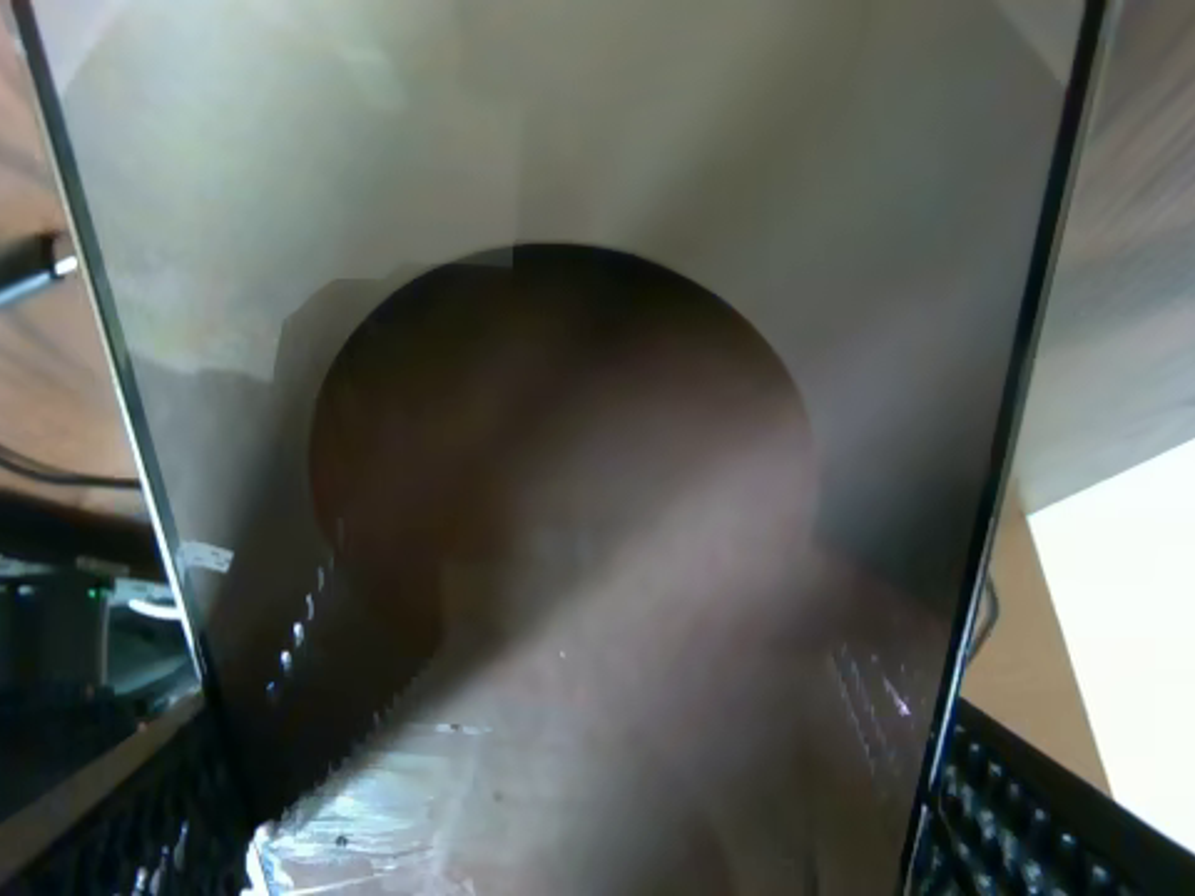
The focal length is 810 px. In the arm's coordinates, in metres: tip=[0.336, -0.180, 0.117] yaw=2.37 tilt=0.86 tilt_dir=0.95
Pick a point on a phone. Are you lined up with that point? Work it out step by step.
Phone: at (593, 501)
Where the gripper would land, going straight down: (589, 735)
Gap right in the image ≈ 0.004 m
Gap up in the image ≈ 0.028 m
Image right, in the arm's axes = (cos(yaw), sin(yaw)) = (cos(2.37), sin(2.37)) = (-0.717, 0.697)
Image up, in the arm's axes = (-sin(yaw), cos(yaw)) = (-0.697, -0.717)
Move = gap right · image right + gap up · image up = 0.004 · (-0.717, 0.697) + 0.028 · (-0.697, -0.717) = (-0.022, -0.017) m
Goal = tip + move = (0.336, -0.180) + (-0.022, -0.017) = (0.314, -0.197) m
Distance to move = √((-0.022)² + (-0.017)²) = 0.028 m
Lined up (within 0.02 m)? 0.028 ≥ 0.02, so no
